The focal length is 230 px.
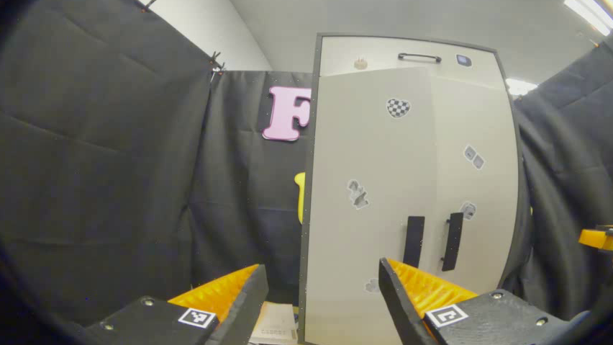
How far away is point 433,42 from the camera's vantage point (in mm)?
505

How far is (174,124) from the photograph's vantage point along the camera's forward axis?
92.5 cm

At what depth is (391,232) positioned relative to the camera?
43.0 cm

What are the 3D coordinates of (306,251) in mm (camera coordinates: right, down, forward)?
(-2, 194, 474)

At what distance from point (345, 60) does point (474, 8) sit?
73.25 inches

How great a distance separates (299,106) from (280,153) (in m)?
0.279

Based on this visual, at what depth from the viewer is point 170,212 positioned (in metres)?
0.892

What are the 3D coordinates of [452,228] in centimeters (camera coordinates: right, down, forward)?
(29.7, 14.0, 39.3)

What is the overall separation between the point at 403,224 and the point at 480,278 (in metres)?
0.290

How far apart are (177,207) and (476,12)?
270.9 cm

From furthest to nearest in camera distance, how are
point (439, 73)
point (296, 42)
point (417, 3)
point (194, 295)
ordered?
point (296, 42) > point (417, 3) > point (439, 73) > point (194, 295)

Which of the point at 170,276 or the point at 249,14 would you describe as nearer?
the point at 170,276

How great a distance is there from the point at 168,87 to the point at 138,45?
0.952 ft

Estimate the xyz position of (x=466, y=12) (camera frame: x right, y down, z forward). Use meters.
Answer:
(1.390, -1.522, 1.136)

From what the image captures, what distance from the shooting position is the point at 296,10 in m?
1.522

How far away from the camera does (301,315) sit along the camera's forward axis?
17.61 inches

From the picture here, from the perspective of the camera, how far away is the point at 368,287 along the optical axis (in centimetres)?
42.7

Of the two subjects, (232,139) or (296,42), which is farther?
(296,42)

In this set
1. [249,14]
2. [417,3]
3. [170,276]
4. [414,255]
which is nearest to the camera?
[414,255]

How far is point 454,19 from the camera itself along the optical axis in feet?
4.186

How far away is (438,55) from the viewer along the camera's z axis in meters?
0.500

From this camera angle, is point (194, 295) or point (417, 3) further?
point (417, 3)

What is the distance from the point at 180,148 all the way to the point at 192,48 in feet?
2.082
